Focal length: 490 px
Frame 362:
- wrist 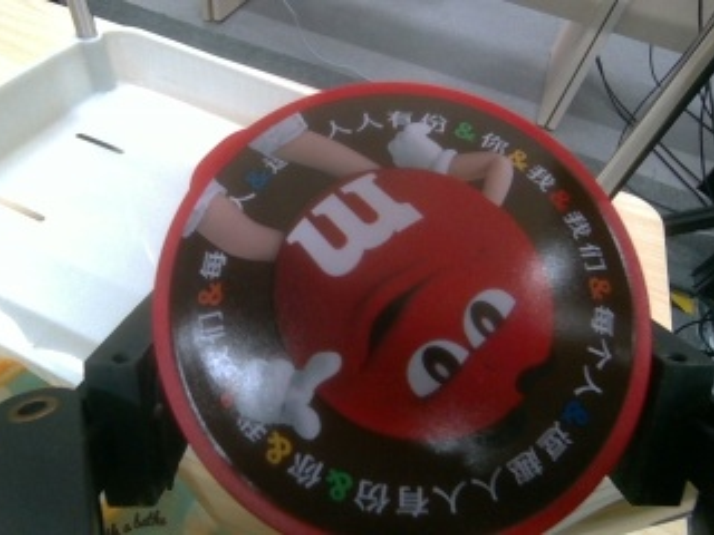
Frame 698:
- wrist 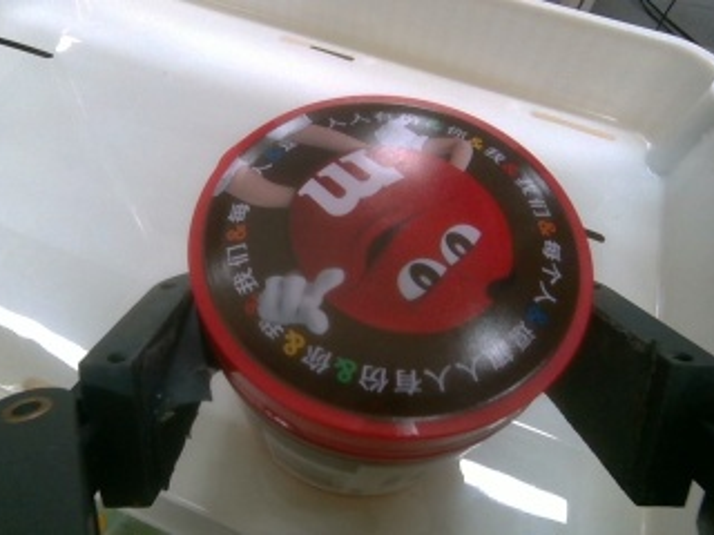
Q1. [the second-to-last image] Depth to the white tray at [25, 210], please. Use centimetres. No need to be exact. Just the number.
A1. 25

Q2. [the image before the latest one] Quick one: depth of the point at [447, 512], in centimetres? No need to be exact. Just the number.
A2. 6

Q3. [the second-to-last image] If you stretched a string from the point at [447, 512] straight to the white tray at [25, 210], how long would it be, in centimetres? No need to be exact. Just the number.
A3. 27

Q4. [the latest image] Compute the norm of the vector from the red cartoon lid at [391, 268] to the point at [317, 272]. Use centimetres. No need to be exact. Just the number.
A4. 1

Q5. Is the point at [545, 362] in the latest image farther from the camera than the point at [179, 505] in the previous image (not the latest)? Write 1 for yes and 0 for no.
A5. 0

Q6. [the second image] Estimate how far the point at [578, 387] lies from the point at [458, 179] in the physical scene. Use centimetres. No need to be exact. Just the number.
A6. 4

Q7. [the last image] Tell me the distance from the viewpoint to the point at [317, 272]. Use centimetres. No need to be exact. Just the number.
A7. 7

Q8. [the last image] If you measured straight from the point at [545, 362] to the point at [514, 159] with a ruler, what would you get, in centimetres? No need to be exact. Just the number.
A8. 3

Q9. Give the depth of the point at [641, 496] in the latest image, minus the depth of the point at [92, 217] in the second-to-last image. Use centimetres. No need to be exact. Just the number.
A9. -18

